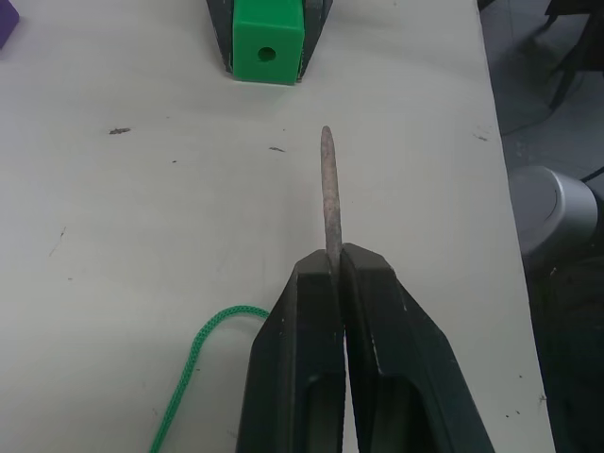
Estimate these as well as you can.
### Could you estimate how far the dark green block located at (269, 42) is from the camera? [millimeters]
149 millimeters.

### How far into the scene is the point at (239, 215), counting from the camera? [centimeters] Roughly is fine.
13 centimeters.

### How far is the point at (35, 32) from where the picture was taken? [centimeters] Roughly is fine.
16 centimeters.

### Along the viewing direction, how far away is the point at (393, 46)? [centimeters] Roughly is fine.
19 centimeters.

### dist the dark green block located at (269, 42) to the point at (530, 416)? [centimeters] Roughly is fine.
16 centimeters.

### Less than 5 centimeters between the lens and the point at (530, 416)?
No.

